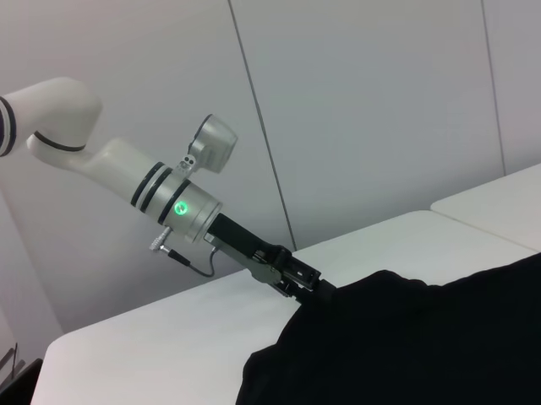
Of the point at (x=195, y=368) and the point at (x=336, y=20), which one is farther from the camera? Answer: the point at (x=336, y=20)
Of the point at (x=365, y=95) and the point at (x=162, y=386), which one is farther from the camera? Answer: the point at (x=365, y=95)
Camera distance of the point at (x=87, y=225) (mm)? Roughly is fine. Answer: 793 millimeters
Estimate the distance from the camera to the point at (x=237, y=157). Answer in mm. Roughly is fine. Answer: 817 millimeters
How far is it from the point at (x=87, y=225) over to the point at (x=332, y=246) (mm)? Roughly is fine. Answer: 377 millimeters
Measure how far the point at (x=195, y=368) and the point at (x=237, y=157) are from each other. Answer in mm. Roughly is fine. Answer: 366 millimeters
How far into the scene is the point at (x=332, y=246), counting from the camera (mm)? Roughly is fine. Answer: 771 millimeters
